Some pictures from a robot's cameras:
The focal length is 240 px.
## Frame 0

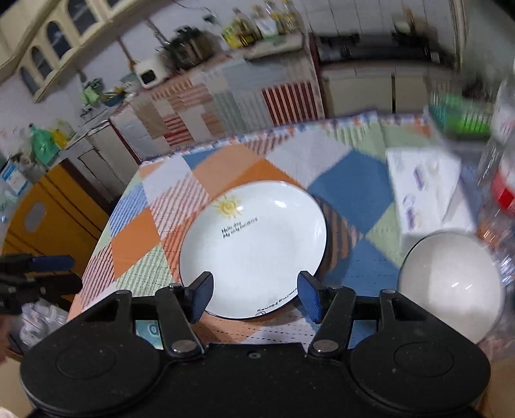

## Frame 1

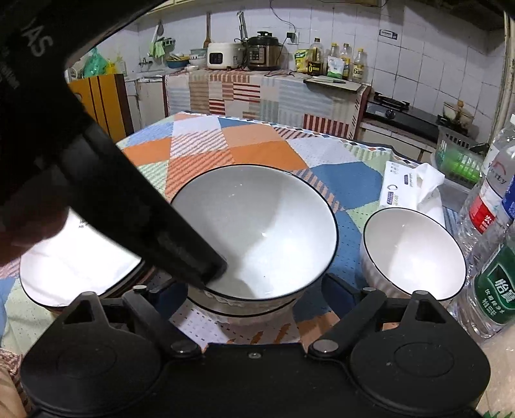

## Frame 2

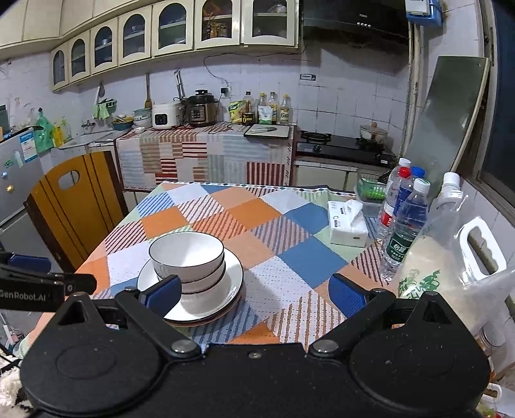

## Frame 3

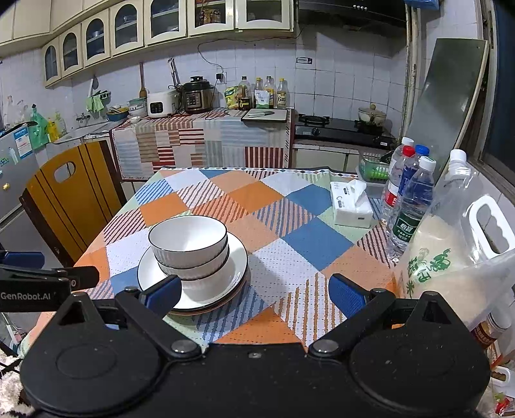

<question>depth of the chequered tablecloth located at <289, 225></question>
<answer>573 mm</answer>
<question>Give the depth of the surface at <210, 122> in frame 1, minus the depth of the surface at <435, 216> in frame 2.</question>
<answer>284 mm</answer>
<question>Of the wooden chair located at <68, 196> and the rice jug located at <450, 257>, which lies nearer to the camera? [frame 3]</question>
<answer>The rice jug</answer>
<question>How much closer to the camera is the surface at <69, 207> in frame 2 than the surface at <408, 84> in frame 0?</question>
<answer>198 mm</answer>
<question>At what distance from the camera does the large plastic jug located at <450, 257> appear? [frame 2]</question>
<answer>256 mm</answer>
